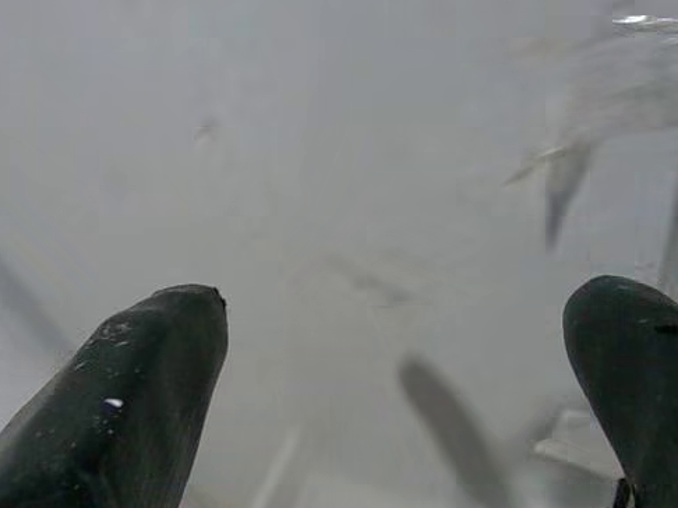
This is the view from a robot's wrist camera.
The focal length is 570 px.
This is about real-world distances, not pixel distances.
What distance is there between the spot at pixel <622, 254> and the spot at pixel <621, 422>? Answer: 2.5 inches.
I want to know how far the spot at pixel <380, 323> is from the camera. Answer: 8.5 inches.
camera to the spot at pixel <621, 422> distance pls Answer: 3.2 inches.
